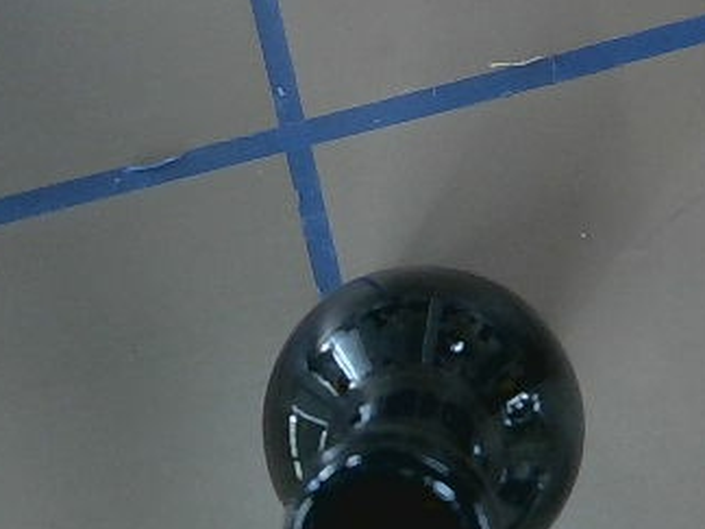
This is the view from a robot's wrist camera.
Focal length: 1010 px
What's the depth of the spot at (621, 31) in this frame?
Estimated at 36.4 centimetres.
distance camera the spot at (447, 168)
Approximately 37.2 centimetres.
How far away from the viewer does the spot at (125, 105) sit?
38.8 centimetres from the camera.
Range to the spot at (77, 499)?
The depth is 39.1 centimetres.
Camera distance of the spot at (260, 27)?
That's 38.1 centimetres.
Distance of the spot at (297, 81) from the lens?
Estimated at 37.9 centimetres.
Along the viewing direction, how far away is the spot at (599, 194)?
36.5 centimetres.
